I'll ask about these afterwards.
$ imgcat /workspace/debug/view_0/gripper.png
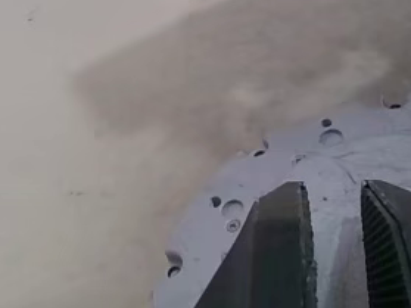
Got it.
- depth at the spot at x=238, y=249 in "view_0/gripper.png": 8 cm
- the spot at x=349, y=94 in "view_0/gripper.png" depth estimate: 19 cm
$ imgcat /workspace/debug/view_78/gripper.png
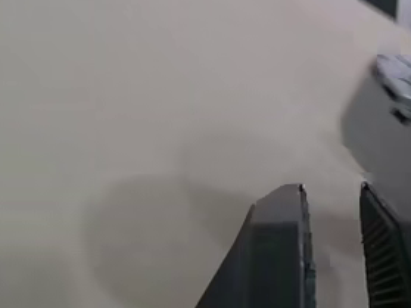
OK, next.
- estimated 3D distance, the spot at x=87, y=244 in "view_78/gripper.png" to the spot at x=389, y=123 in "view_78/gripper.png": 13 cm
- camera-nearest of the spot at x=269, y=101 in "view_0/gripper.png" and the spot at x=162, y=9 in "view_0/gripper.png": the spot at x=269, y=101 in "view_0/gripper.png"
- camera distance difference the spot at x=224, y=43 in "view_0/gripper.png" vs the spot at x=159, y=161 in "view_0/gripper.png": 3 cm
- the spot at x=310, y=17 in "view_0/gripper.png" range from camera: 22 cm
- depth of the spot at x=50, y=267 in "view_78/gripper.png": 22 cm
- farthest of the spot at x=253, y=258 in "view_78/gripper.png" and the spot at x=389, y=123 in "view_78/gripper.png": the spot at x=389, y=123 in "view_78/gripper.png"
